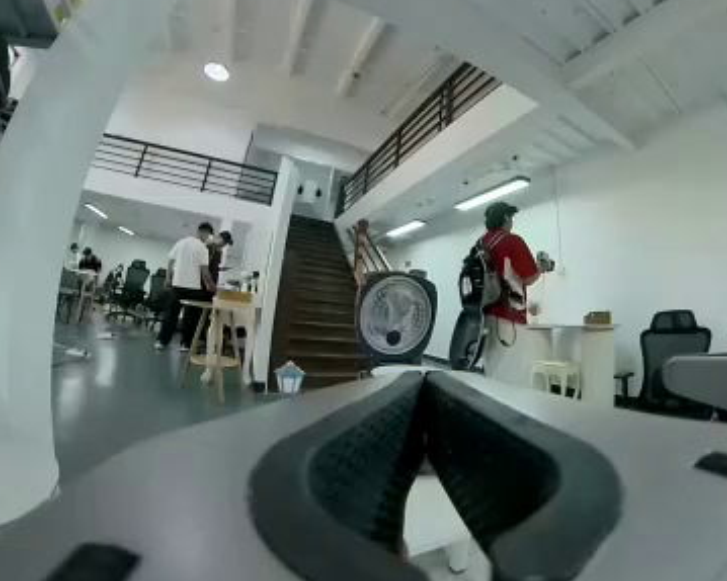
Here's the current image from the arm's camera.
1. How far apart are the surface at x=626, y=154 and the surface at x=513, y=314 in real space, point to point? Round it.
2.1 m
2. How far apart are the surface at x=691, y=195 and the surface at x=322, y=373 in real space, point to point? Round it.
3.8 m
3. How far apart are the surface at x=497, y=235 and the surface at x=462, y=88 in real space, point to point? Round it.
2.1 m
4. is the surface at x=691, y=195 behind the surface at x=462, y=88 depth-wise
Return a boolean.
false
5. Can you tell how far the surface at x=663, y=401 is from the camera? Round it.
1.5 m
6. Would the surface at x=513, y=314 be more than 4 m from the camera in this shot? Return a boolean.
false
